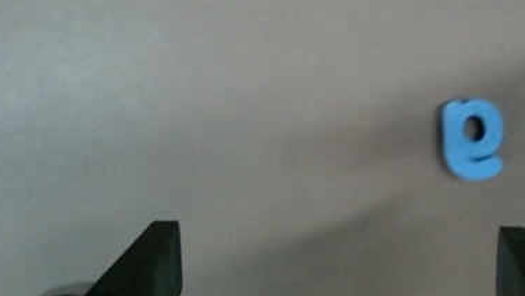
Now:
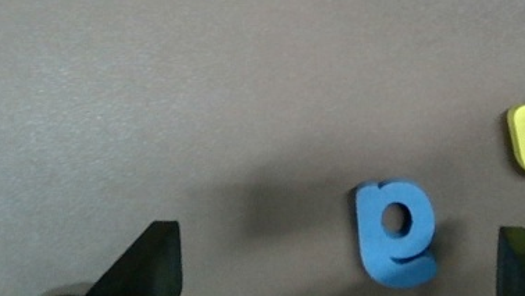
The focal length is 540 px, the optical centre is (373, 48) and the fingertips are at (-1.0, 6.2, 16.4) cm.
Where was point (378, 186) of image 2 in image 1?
[461, 103]
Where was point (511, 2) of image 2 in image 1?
out of view
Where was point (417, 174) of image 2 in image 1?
[491, 95]
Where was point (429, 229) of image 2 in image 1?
[498, 138]
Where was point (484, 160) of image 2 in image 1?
out of view
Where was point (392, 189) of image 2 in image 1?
[471, 106]
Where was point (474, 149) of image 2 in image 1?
out of view
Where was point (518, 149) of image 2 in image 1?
out of view
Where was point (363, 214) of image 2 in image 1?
[448, 123]
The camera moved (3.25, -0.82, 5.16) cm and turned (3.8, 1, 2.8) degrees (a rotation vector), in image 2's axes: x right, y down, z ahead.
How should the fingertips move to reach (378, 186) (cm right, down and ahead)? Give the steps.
Same point in image 1: (461, 103)
Lens distortion: small
Without the rotation = (461, 103) rotated by (-3.8, -1, -2.8) degrees = (456, 135)
Disparity in x = 456 - 378 = 78 px
Pixels from centre = 456 - 373 = 83 px
Depth = (focal length * move right - pixels from centre * move ahead) / disparity = (540 * 3.25 - 83 * 5.16) / 78 = (1755 - 428.28) / 78 = 1326.72 / 78 = 17.0 cm
Right of the camera = (x - centre x) * depth / focal length = (378 - 373) * 17.0 / 540 = 0.2 cm
Down from the camera = (y - centre y) * depth / focal length = (186 - 48) * 17.0 / 540 = 4.3 cm
Offset = (right, down, depth) - fingertips = (0.2, 4.3, 17.0) - (-1.0, 6.2, 16.4) = (1.2, -1.9, 0.6) cm
If I closed now, would that point be between the fingertips? maybe
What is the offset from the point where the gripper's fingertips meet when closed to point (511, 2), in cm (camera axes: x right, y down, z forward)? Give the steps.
Same point in image 1: out of view, so can't triangulate
Depth by eye: about 17.6 cm
Right of the camera = (x - centre x) * depth / focal length = (511 - 373) * 17.6 / 540 = 4.5 cm
Down from the camera = (y - centre y) * depth / focal length = (2 - 48) * 17.6 / 540 = -1.5 cm
Offset = (right, down, depth) - fingertips = (4.5, -1.5, 17.6) - (-1.0, 6.2, 16.4) = (5.5, -7.7, 1.2) cm
If I closed now, would that point be between the fingertips? no
